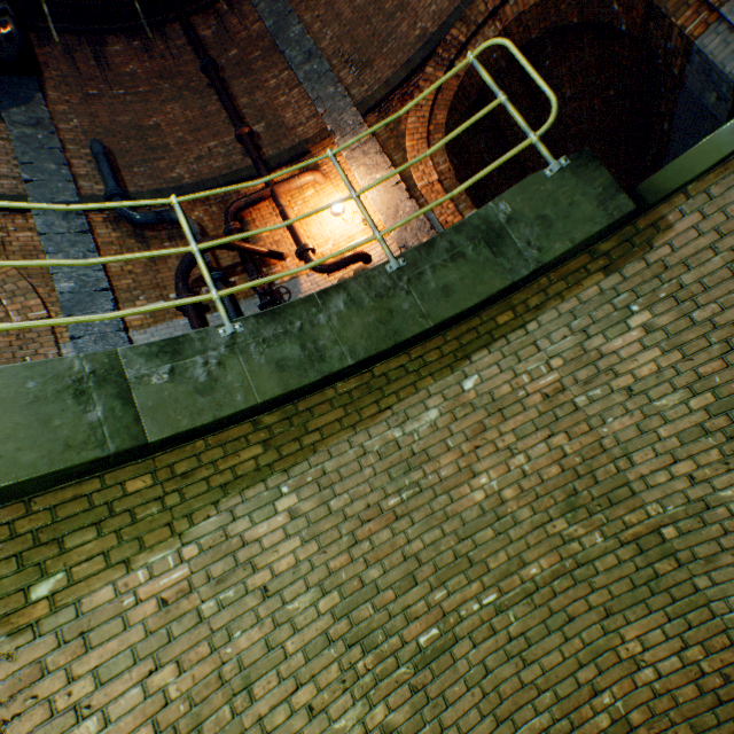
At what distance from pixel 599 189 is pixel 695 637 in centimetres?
328

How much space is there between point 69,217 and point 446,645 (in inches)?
311

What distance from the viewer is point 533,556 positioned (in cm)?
282

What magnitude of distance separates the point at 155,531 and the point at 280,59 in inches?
386

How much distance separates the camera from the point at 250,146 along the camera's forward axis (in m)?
7.20

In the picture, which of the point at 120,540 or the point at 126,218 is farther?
the point at 126,218

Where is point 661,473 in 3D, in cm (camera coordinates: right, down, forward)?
(222, 80, 276)

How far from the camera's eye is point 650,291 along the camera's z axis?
9.40 ft

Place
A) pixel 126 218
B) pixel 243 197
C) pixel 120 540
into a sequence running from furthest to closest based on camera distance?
pixel 243 197, pixel 126 218, pixel 120 540

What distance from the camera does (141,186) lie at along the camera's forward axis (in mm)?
7066

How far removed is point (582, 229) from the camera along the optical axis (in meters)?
2.77

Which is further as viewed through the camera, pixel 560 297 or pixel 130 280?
pixel 130 280

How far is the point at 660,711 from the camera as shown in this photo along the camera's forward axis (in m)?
2.54

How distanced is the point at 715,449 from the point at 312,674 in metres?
3.21

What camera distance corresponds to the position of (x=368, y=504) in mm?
2850

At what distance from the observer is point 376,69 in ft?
24.3

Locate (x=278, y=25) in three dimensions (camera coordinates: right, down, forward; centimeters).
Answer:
(-195, -747, 804)

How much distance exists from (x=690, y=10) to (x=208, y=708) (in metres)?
8.82

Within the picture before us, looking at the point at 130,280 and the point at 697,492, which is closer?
the point at 697,492

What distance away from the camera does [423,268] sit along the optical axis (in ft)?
10.0

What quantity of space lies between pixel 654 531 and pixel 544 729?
159 centimetres

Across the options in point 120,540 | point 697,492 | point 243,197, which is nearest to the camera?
point 120,540

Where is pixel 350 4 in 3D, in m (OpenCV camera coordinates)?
(-0.35, -7.64, 7.73)
